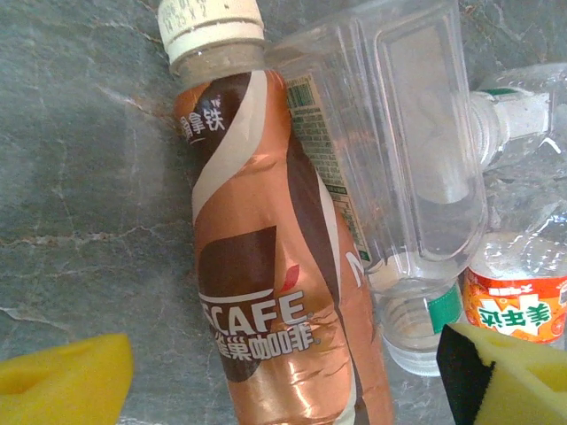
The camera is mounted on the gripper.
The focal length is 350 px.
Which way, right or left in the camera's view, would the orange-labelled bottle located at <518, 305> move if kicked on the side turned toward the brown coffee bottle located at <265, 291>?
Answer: right
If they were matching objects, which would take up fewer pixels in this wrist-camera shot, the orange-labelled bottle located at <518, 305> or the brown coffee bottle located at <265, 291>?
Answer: the orange-labelled bottle
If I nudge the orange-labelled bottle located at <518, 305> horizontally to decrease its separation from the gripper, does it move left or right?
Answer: left
